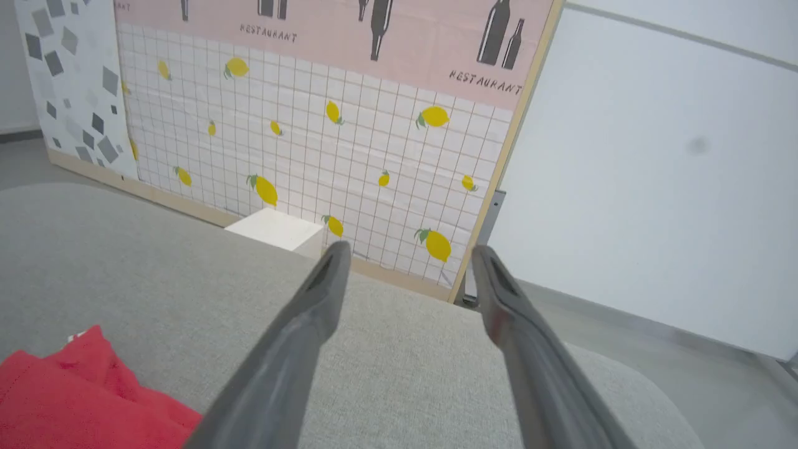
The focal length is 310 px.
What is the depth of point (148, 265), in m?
0.373
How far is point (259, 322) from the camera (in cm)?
33.2
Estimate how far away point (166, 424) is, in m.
0.220
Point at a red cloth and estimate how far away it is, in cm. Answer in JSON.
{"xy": [76, 403], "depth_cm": 19.7}
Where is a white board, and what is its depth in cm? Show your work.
Pixel: (646, 225)
Edge pixels: (635, 314), (717, 49)
Size in the image = √((717 - 635)² + (314 - 49)²) = 277 px
True size ≈ 80.8 cm
Depth = focal length × true size / size in the image = 310 × 80.8 / 277 = 90.4 cm
